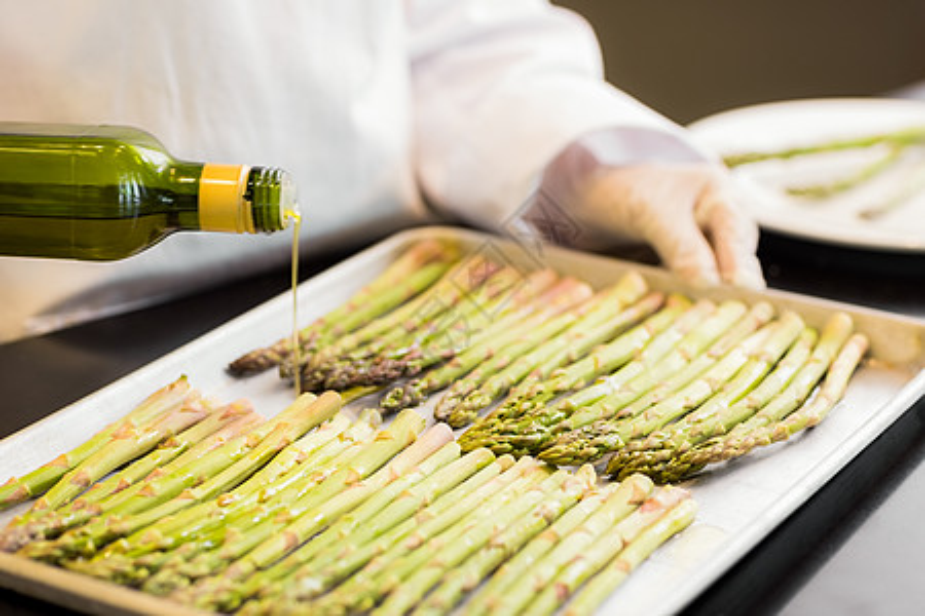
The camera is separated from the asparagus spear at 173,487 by 849 millimetres.
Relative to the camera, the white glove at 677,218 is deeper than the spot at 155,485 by 262 millimetres.
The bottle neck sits 846 millimetres from the camera.
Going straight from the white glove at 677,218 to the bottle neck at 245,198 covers 347 millimetres.
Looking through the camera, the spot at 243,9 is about 1086 millimetres away.
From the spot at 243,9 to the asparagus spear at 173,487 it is 351 millimetres.
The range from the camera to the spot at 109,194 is 857 millimetres.
